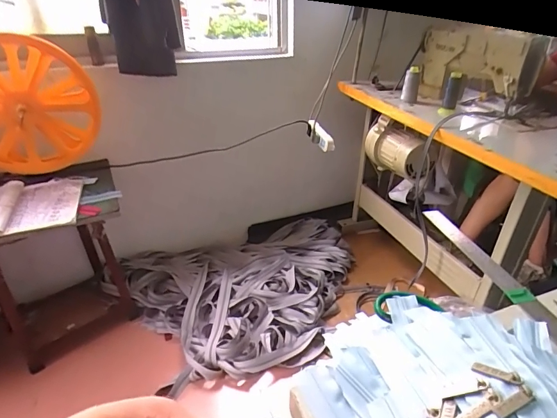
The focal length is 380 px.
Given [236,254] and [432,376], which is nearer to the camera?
[432,376]

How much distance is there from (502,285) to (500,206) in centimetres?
107.6

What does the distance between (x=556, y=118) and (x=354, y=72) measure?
1.034 metres

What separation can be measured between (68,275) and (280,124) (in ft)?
3.052

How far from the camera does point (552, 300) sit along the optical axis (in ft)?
1.473

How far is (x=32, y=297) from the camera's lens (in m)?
1.345

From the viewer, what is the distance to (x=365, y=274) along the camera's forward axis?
1.578m

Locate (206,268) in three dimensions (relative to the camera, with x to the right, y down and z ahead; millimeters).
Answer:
(-280, 235, 1491)

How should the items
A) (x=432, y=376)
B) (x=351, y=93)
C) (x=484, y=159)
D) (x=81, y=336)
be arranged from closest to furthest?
(x=432, y=376) → (x=484, y=159) → (x=81, y=336) → (x=351, y=93)

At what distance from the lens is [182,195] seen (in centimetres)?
157.4

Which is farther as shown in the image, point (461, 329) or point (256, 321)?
point (256, 321)

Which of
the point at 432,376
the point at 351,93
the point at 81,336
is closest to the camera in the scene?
the point at 432,376

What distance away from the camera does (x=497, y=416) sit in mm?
260

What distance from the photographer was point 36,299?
1366 mm

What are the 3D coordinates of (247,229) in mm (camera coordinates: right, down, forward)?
(-138, 91, 1701)

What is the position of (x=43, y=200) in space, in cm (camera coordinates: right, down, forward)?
(-60.9, -2.2, 101.9)

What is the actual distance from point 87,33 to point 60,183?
42.0 cm

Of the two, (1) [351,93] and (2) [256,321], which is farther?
(1) [351,93]

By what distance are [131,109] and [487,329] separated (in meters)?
1.135

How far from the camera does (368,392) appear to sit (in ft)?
1.082

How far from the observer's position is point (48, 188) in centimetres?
107.2

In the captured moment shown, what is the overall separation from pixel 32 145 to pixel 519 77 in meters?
1.395

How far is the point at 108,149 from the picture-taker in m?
1.325
